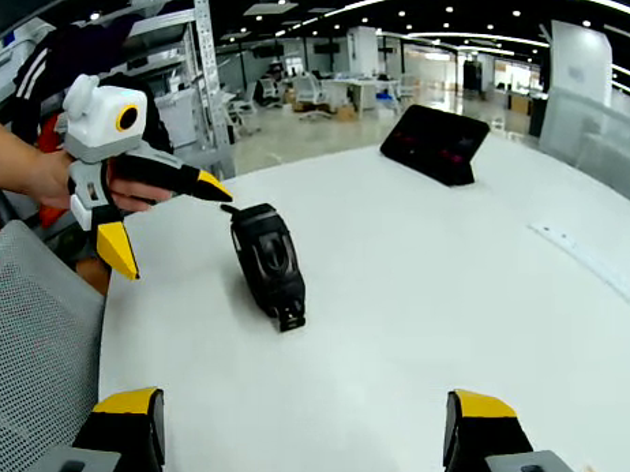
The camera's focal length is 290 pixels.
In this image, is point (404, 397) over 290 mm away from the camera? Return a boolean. false
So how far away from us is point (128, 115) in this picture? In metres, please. 0.206 m
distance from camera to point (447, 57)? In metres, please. 4.606 m
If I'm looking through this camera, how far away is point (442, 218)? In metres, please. 0.375 m
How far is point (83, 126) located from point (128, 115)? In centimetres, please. 4.4 cm
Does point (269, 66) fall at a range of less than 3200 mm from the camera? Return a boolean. false
